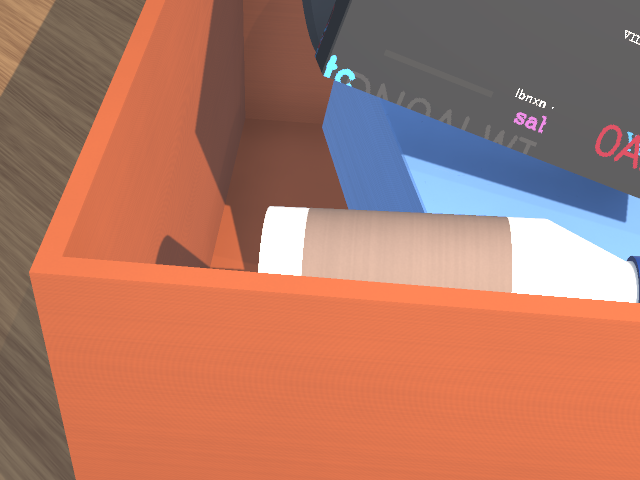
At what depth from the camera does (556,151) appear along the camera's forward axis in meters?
0.406

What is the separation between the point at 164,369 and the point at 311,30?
287 mm

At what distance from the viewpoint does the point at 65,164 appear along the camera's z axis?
689 millimetres

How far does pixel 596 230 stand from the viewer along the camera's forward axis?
440mm

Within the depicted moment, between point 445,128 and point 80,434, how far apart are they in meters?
0.227

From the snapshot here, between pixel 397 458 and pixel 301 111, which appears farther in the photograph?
pixel 301 111

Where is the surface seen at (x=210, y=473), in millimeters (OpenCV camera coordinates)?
(-40, 84, 358)

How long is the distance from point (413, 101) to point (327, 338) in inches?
5.13

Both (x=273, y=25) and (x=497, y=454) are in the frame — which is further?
(x=273, y=25)

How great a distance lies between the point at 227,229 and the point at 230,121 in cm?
7.3

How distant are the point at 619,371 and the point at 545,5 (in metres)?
0.157

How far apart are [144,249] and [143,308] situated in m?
0.119

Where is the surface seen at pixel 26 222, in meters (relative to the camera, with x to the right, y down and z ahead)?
(-0.190, -0.011, 0.643)

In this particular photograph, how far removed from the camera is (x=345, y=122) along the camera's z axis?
53.5cm

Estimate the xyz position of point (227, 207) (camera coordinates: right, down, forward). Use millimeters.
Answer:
(-61, -22, 656)

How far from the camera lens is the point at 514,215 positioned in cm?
43.6

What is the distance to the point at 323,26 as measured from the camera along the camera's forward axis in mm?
550

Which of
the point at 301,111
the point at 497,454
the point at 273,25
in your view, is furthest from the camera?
the point at 301,111

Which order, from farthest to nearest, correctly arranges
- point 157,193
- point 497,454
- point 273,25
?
point 273,25 > point 157,193 > point 497,454

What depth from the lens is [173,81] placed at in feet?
1.485

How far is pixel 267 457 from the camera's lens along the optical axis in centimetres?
34.9

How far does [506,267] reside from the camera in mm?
338

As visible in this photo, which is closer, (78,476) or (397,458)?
(397,458)
